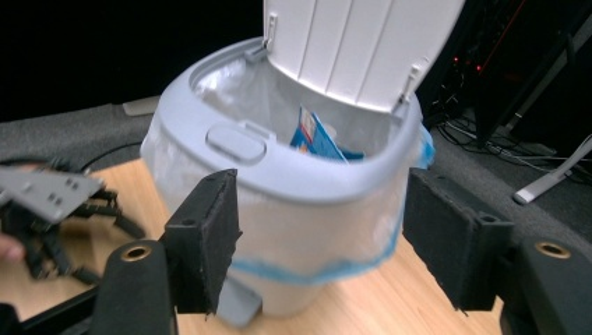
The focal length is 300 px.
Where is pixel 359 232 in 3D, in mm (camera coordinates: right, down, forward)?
(46, 47, 218)

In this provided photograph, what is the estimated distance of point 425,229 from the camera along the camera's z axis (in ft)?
0.289

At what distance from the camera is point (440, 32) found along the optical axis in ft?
0.764

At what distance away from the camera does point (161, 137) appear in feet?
0.712

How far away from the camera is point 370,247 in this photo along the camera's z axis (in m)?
0.240

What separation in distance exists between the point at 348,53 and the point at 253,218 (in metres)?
0.177

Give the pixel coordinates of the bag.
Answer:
(314, 136)

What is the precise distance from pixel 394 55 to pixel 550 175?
191.2 centimetres

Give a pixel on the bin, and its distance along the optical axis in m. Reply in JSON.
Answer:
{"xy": [211, 133], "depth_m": 0.196}

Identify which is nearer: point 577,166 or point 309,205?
point 309,205

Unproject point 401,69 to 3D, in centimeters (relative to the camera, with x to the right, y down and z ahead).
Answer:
(9.1, -8.5, 26.1)

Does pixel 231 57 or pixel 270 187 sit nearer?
pixel 270 187

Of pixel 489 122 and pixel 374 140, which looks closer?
pixel 374 140

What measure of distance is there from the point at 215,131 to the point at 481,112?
1.940 metres

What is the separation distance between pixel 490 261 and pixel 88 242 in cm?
45.6

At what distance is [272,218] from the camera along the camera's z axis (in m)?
0.191

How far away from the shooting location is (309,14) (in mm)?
278

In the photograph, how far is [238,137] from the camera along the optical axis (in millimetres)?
196

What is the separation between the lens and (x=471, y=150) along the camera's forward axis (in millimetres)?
1793
